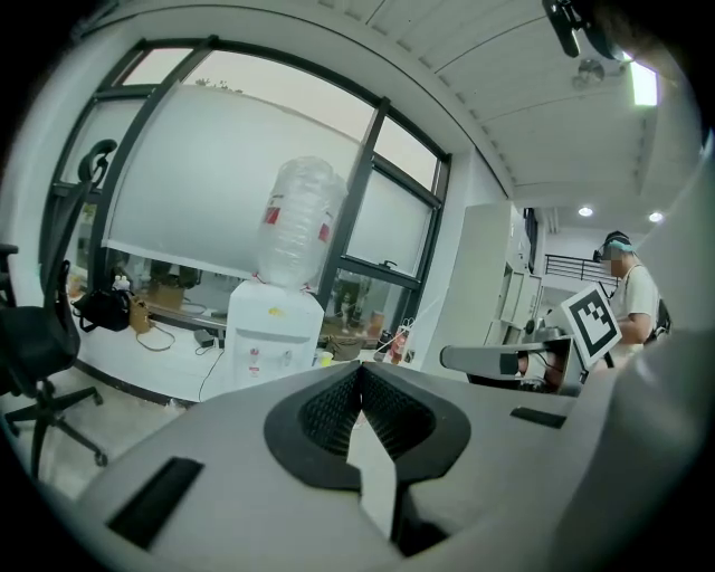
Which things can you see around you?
I can see a water dispenser with a large bottle, a black office chair, bags on the windowsill, windows with blinds, a black-and-white square marker and a person.

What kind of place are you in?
An indoor office or workshop space

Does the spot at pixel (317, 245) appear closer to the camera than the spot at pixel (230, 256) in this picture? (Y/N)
Y

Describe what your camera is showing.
A fisheye view past a gripper shows a bright room with a water dispenser by large windows, an office chair on the left and a person standing on the right.

